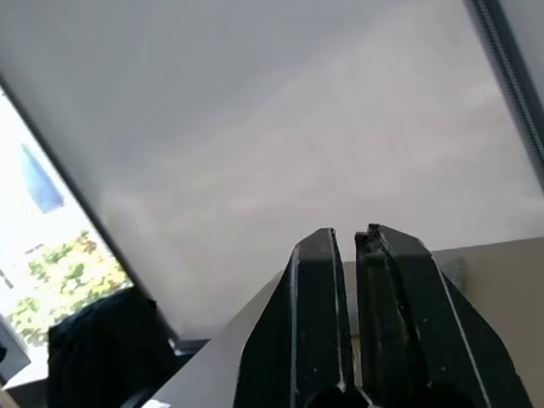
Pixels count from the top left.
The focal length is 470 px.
> Can you measure the surface at x=302, y=306 to the surface at x=475, y=94? Report lengths in inches. Return JSON.
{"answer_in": 30.9}
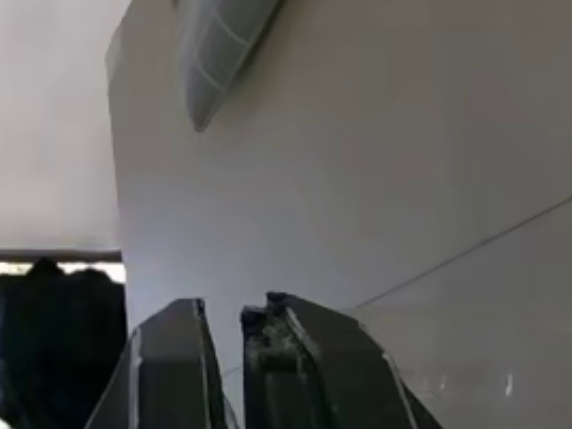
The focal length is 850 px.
> Can you measure the surface at x=389, y=391 to the surface at x=139, y=124? Report lengths in inches. Return JSON.
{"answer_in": 29.0}
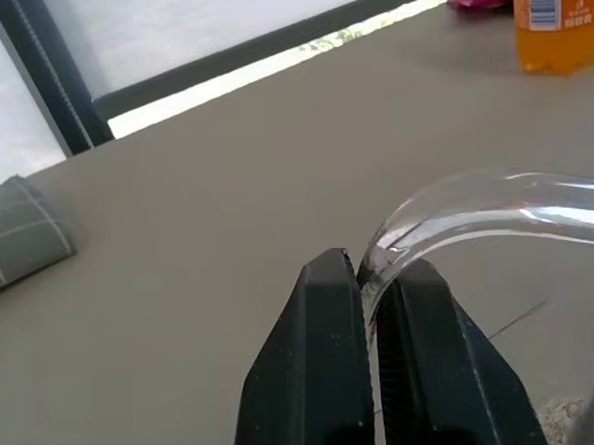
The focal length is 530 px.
> Can you measure the surface at x=16, y=55 to the surface at x=140, y=103? Report lengths in inches. Return JSON.
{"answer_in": 5.5}
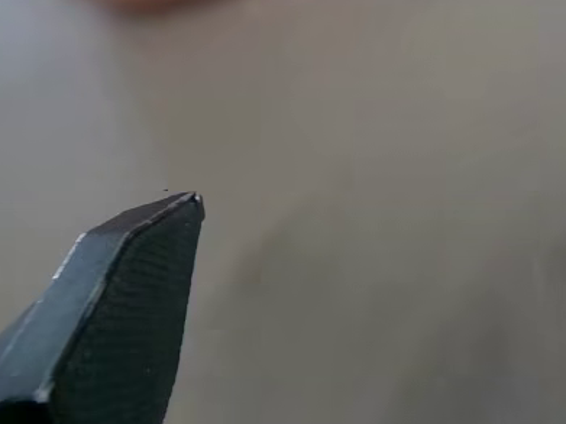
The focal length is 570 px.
> Can you measure the surface at x=351, y=410 to the surface at x=448, y=265? Report lengths in inches. Return JSON.
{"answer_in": 1.6}
